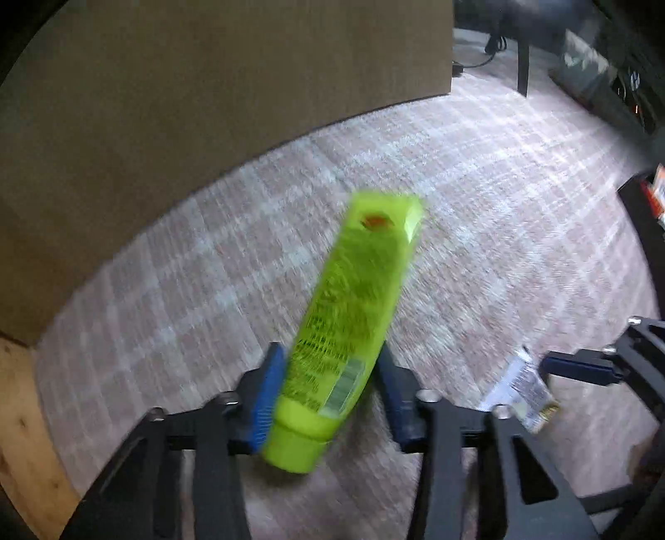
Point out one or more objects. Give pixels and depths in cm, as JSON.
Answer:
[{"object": "stiff green tube", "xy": [353, 316], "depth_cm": 8.6}]

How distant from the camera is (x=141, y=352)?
4.10 inches

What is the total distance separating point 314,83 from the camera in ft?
0.40

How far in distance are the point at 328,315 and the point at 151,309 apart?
95 mm

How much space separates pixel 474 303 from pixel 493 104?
0.17 m

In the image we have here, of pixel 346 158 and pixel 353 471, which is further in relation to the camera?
pixel 346 158

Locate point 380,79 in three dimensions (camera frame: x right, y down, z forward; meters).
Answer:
(0.035, -0.139, 0.135)

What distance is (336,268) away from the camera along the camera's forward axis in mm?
93

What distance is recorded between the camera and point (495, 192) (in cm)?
11.6

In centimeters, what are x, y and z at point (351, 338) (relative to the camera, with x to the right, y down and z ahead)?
(0.7, 2.0, 8.4)

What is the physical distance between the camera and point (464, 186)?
0.12 metres

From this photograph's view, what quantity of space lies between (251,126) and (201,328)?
0.357 feet

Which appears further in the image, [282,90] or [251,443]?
[282,90]

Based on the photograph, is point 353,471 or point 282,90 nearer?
point 353,471

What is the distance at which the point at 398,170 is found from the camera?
0.12 metres

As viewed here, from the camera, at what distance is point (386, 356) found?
0.291 feet

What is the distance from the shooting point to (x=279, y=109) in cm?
12.1

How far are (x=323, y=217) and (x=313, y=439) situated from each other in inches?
3.69
